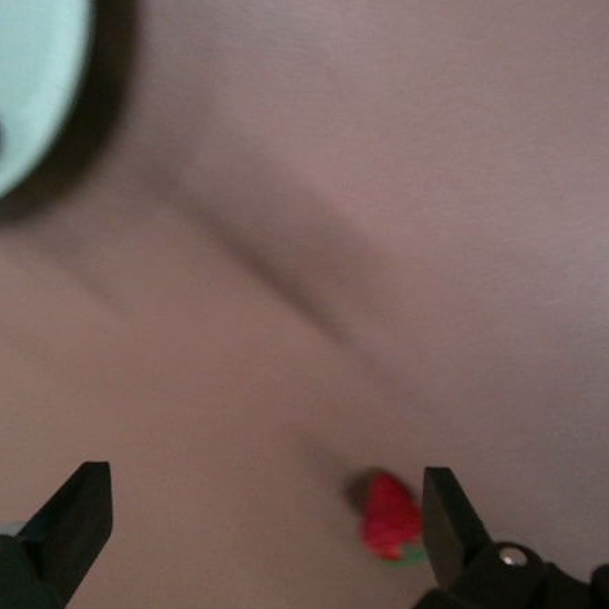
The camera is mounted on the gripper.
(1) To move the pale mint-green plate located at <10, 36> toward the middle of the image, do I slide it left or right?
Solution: Right
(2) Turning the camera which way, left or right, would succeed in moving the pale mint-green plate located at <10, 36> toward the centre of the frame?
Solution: Left
